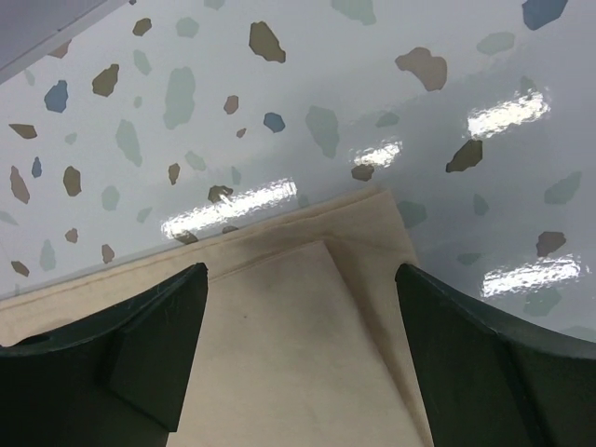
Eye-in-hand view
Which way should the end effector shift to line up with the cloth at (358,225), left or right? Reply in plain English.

Right, I think.

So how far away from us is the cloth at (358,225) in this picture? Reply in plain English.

Roughly 15.3cm.

